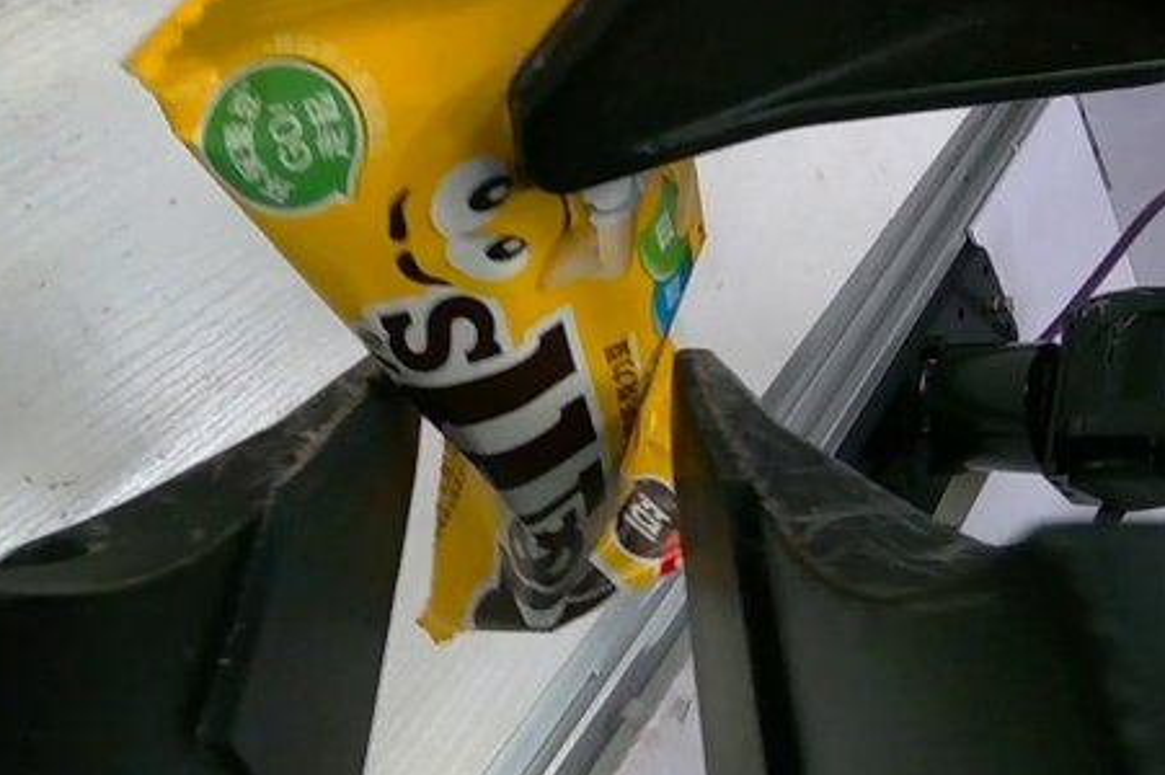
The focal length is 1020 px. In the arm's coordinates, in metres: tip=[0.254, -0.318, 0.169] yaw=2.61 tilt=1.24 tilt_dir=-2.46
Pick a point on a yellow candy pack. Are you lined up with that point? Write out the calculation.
Yellow candy pack: pixel (468, 272)
Going straight down, the gripper lands at: (540, 369)
Offset right in the image ≈ -0.032 m
Offset up in the image ≈ 0.007 m
Image right, in the arm's axes = (cos(yaw), sin(yaw)) = (cos(2.61), sin(2.61)) = (-0.862, 0.507)
Image up, in the arm's axes = (-sin(yaw), cos(yaw)) = (-0.507, -0.862)
Move = offset right × image right + offset up × image up = -0.032 × (-0.862, 0.507) + 0.007 × (-0.507, -0.862) = (0.024, -0.022) m
Target = tip + move = (0.254, -0.318) + (0.024, -0.022) = (0.278, -0.340) m
Distance to move = √(0.024² + (-0.022)²) = 0.033 m
Lined up (within 0.02 m)? 0.033 ≥ 0.02, so no
